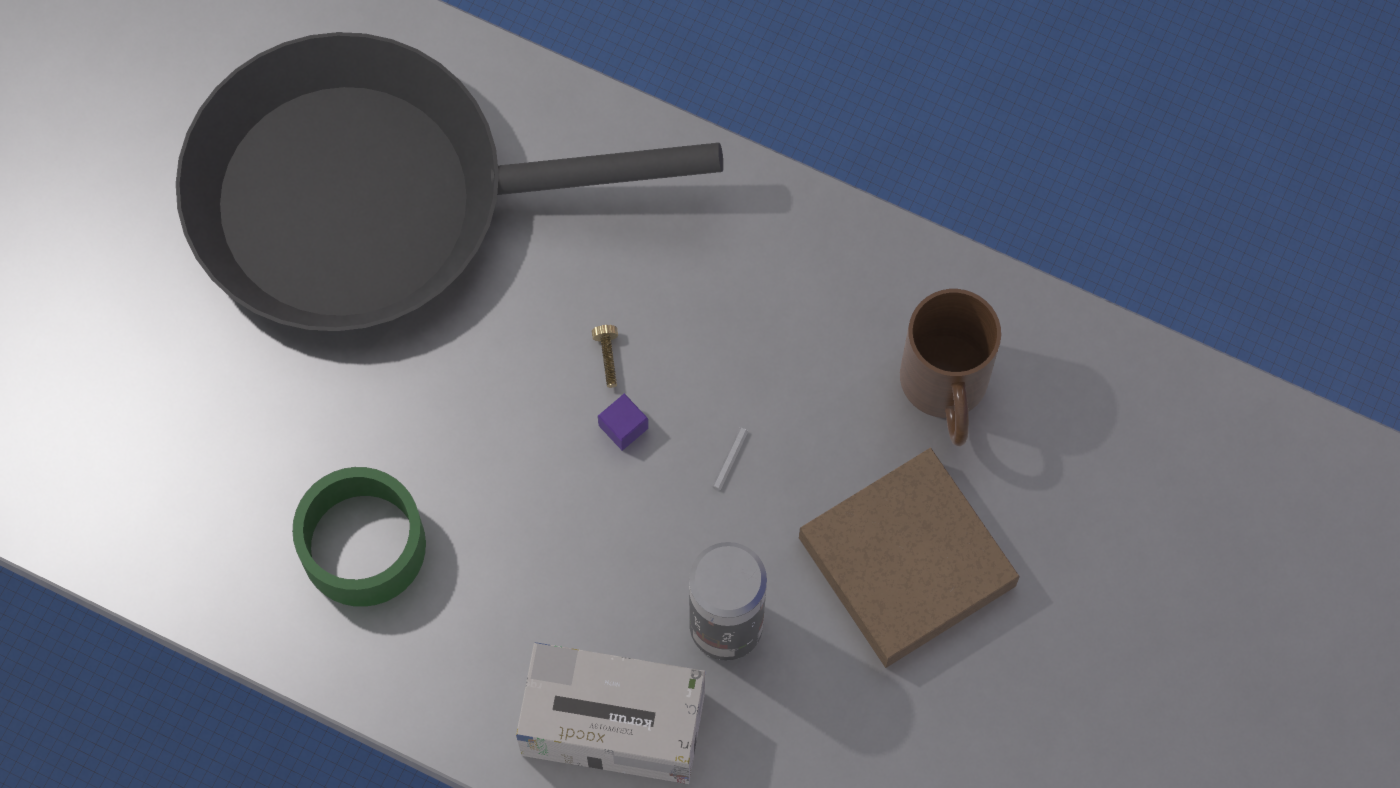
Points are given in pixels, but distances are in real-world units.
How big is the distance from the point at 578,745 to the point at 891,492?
0.298 meters

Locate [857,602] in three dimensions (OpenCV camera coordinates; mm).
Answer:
(112, 149, 2153)

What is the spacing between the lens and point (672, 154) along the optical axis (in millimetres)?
2220

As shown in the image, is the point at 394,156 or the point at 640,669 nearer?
the point at 640,669

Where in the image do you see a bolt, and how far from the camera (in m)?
(607, 350), 2.231 m

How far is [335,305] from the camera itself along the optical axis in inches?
88.63

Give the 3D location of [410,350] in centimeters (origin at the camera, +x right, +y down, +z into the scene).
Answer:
(-21.5, -3.2, 224.4)

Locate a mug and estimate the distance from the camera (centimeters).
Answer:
(950,356), 223.9 centimeters

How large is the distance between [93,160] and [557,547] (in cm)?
47.0

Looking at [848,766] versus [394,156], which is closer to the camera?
[848,766]

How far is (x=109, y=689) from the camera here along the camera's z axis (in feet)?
9.900

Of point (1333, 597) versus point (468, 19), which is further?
point (468, 19)

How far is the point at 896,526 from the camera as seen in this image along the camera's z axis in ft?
7.122

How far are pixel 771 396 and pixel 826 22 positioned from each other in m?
1.098

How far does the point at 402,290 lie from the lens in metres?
2.255

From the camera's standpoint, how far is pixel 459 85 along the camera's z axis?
7.426 feet

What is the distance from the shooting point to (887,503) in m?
2.176

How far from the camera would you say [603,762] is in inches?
83.41

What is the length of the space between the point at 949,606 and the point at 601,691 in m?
0.260
